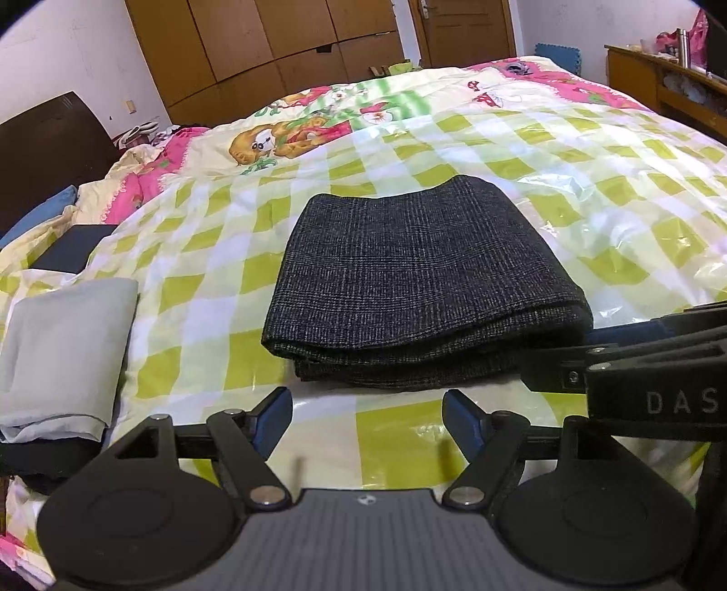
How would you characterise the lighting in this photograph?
The scene is brightly and fairly evenly lit.
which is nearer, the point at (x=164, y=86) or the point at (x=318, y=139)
the point at (x=318, y=139)
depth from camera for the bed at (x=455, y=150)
roughly 18.1 inches
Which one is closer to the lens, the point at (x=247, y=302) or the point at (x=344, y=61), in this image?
the point at (x=247, y=302)
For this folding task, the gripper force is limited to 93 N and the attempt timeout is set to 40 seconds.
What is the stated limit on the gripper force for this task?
The gripper force is limited to 93 N.
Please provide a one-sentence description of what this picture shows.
A black gripper is positioned before a folded dark textured cloth lying on a green-and-white checked sheet, with a folded grey cloth to the left and wooden furniture in the background.
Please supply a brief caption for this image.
Gripper facing a folded dark cloth
